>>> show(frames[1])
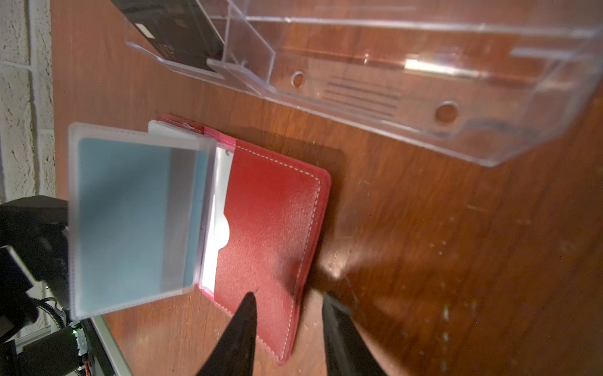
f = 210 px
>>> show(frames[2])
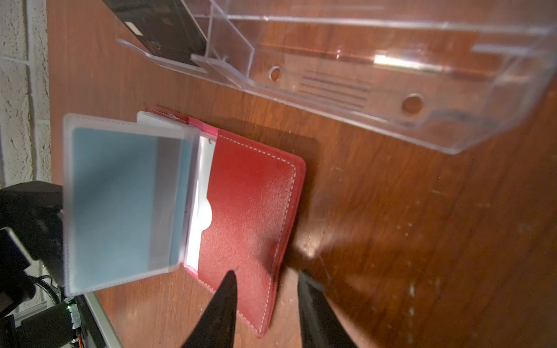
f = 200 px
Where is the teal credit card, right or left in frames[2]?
Left
